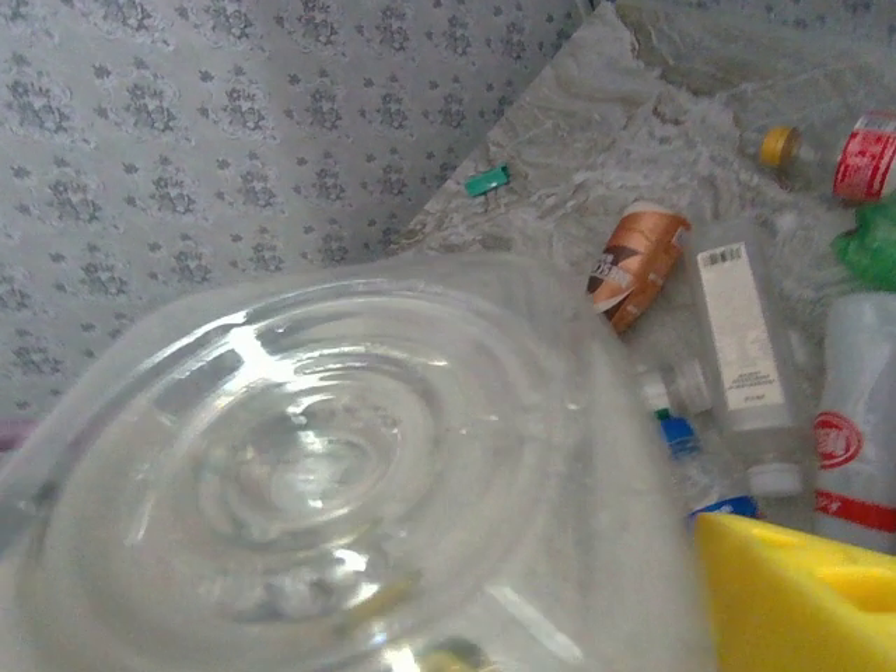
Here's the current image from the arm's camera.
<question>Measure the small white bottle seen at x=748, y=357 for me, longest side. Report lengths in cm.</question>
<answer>Approx. 20.2 centimetres.</answer>
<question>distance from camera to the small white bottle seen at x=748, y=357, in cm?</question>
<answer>Approx. 37.2 centimetres.</answer>
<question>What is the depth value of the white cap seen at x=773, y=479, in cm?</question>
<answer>Approx. 35.2 centimetres.</answer>
